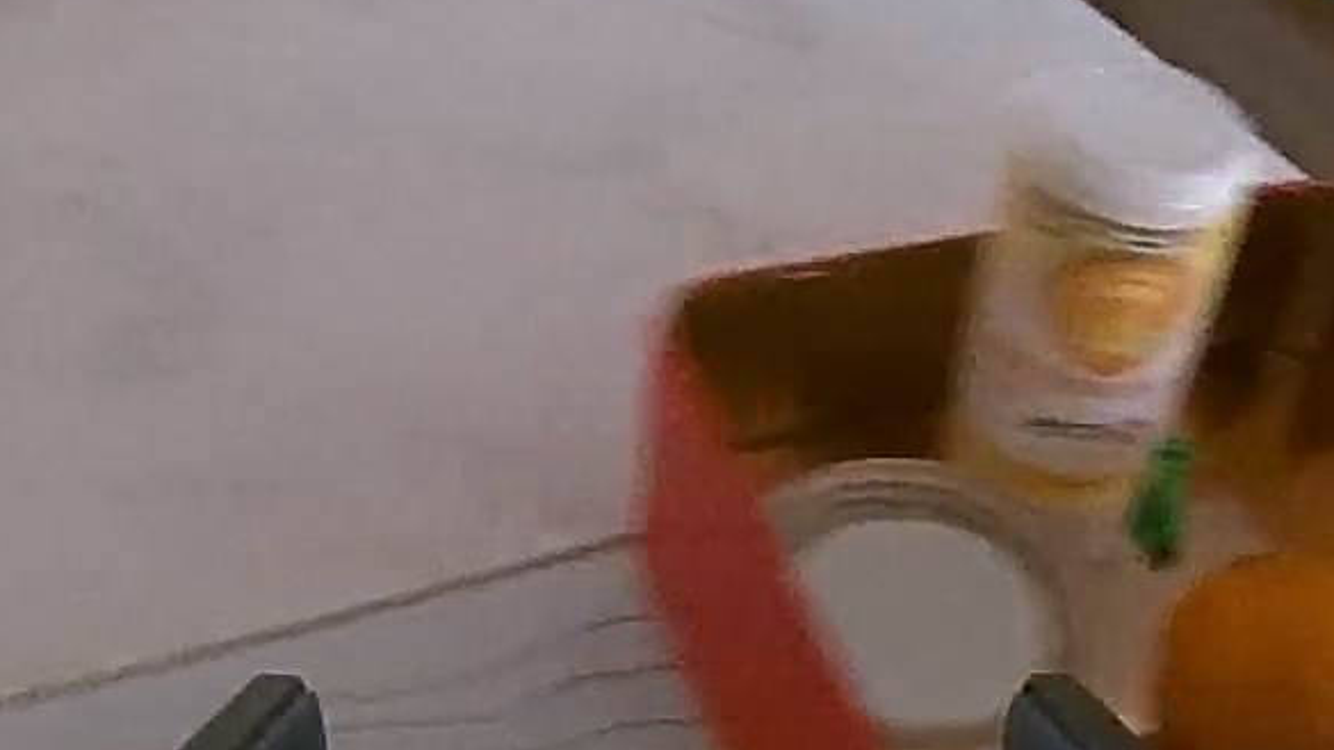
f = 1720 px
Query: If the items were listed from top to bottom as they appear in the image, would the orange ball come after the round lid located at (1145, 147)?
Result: yes
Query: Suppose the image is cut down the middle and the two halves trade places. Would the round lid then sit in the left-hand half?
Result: yes
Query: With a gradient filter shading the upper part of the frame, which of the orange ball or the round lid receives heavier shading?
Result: the round lid
